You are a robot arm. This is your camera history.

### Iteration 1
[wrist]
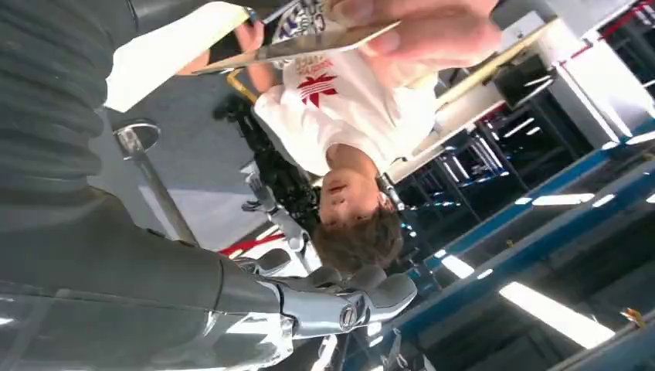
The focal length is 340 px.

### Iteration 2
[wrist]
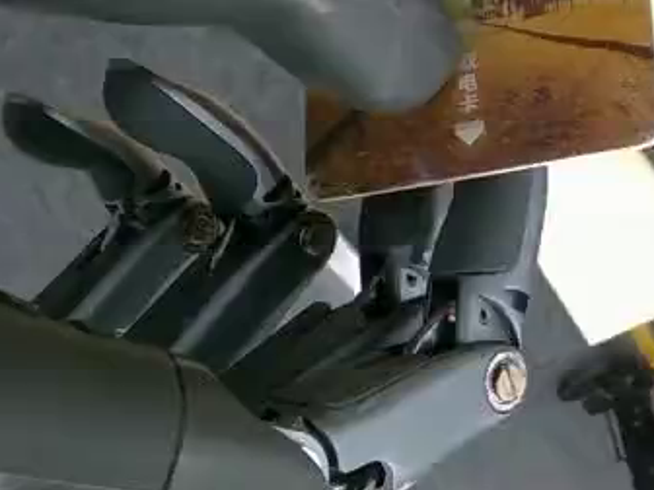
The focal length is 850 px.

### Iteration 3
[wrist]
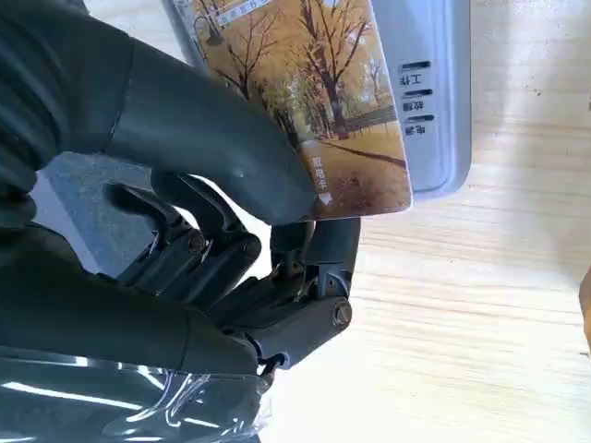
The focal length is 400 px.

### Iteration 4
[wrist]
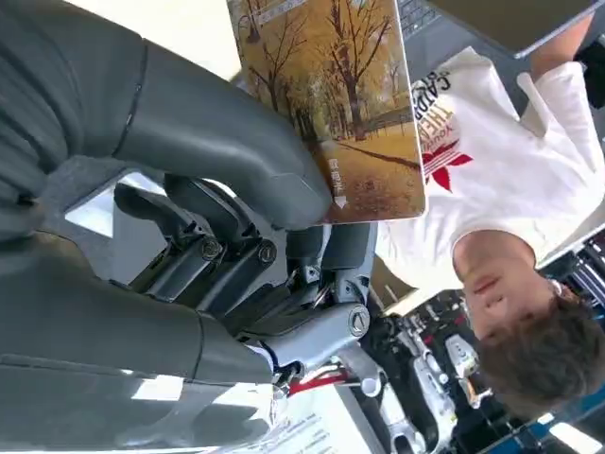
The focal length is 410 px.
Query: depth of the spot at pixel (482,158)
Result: 78 cm.
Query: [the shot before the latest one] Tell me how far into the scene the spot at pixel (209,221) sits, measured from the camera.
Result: 15 cm.
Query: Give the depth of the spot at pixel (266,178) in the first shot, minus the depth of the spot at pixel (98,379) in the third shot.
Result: 200 cm.
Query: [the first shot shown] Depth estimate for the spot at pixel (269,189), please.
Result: 204 cm.
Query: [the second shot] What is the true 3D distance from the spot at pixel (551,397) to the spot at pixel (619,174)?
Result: 191 cm.
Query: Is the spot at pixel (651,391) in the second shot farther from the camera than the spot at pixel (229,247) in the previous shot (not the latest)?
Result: Yep.
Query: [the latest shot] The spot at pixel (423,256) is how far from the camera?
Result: 87 cm.
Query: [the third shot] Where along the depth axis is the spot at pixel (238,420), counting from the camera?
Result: 10 cm.
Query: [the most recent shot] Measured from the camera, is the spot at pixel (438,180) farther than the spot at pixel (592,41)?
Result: Nope.
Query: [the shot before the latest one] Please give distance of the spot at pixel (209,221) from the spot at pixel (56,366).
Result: 8 cm.
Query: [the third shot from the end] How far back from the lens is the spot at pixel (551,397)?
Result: 224 cm.
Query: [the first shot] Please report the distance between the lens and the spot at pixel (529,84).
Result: 279 cm.
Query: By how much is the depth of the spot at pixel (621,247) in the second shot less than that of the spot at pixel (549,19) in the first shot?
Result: 197 cm.
